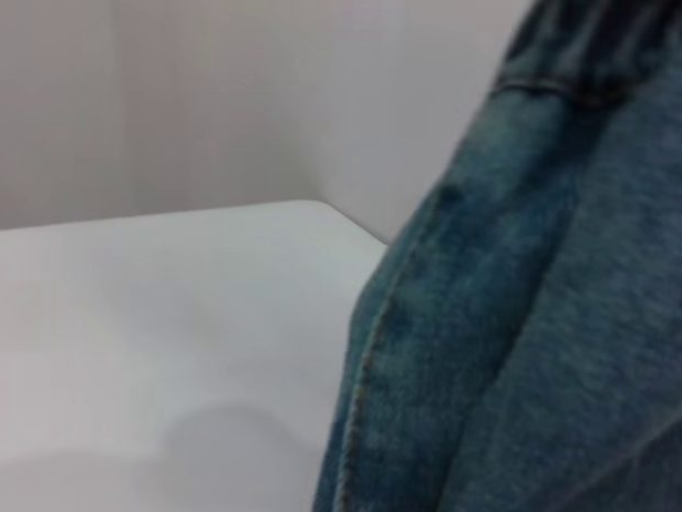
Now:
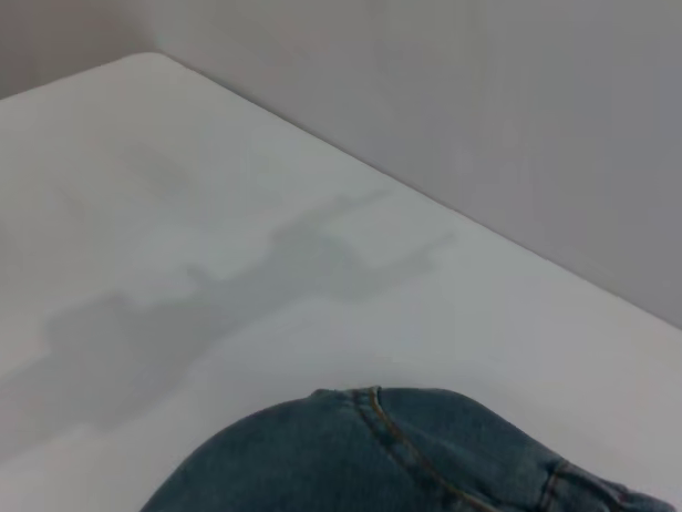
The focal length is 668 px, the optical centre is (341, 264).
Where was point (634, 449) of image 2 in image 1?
out of view
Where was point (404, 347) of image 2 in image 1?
out of view
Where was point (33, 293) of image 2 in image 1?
[196, 392]
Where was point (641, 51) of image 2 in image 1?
out of view
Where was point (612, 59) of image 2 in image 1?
out of view
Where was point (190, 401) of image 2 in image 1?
out of view
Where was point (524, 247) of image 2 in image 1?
out of view
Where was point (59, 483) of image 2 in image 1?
out of view
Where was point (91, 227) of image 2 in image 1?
[256, 342]
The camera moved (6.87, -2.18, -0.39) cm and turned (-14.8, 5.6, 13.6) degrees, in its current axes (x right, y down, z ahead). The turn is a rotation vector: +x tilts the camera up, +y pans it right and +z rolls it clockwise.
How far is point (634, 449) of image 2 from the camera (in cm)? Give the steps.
Match in image 1: out of view, so can't triangulate
Depth by eye ~ 30.5 cm
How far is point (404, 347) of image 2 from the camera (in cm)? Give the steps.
Match in image 1: out of view, so can't triangulate
Depth by eye ~ 36.0 cm
